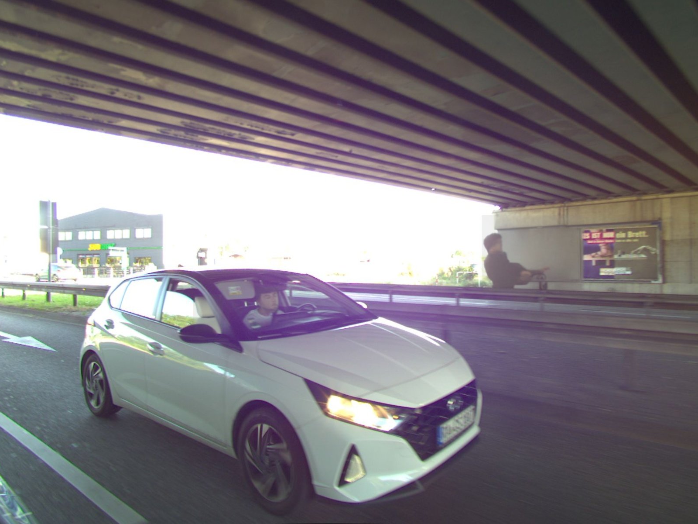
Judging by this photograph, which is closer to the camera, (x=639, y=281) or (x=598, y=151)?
(x=598, y=151)

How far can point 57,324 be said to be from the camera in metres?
10.4

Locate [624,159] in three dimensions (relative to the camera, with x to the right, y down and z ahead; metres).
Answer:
(9.47, -3.45, 15.37)

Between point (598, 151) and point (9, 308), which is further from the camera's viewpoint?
point (598, 151)

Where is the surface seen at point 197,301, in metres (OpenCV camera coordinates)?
(-1.39, 0.36, 3.95)

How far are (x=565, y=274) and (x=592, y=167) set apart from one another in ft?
26.5

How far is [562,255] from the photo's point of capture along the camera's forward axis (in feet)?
77.2

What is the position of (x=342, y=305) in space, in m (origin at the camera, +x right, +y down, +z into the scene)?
(-0.06, 0.40, 4.12)

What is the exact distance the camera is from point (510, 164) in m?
16.0

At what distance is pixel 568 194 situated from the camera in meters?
22.8

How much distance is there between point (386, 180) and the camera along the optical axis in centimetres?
1918

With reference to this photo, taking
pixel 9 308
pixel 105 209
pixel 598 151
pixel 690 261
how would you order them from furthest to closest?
pixel 105 209 → pixel 690 261 → pixel 598 151 → pixel 9 308

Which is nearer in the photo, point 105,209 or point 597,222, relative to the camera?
point 597,222

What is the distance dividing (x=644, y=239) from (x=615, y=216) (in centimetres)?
166

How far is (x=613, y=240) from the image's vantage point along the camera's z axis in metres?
22.1

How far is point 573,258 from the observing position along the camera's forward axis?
76.2ft

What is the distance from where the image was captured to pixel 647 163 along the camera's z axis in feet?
53.4

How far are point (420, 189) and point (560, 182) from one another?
19.8ft

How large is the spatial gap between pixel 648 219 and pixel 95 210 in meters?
56.4

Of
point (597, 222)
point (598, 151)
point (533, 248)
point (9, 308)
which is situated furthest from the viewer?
point (533, 248)

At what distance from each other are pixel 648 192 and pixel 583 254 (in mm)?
3973

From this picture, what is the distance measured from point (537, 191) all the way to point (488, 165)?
21.0ft

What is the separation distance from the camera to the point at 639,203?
847 inches
